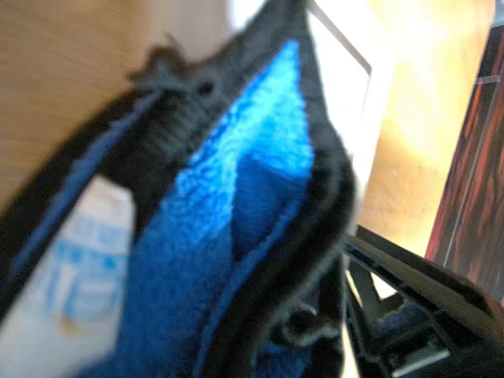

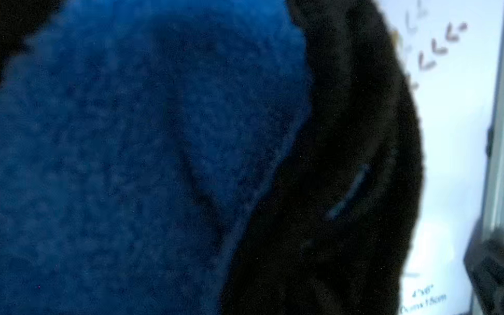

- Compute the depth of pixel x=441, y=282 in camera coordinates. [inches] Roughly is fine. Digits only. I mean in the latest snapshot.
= 5
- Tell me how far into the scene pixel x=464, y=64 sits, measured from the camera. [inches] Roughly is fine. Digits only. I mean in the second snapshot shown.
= 4
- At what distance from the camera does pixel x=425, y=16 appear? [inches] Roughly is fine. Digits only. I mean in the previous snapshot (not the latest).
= 8
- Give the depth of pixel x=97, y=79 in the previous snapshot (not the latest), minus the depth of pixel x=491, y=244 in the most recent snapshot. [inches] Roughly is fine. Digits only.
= -3
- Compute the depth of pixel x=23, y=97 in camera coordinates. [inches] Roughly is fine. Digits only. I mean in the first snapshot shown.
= 2
